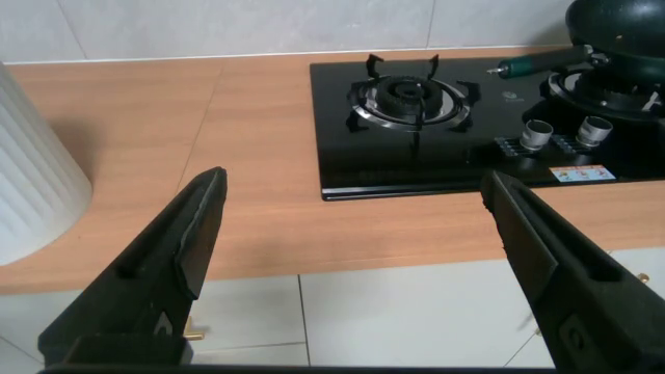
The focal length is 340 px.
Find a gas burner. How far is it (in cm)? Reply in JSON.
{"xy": [405, 103], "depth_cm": 60.7}
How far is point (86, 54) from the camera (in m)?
0.80
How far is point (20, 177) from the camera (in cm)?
34.4
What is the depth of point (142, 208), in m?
0.46
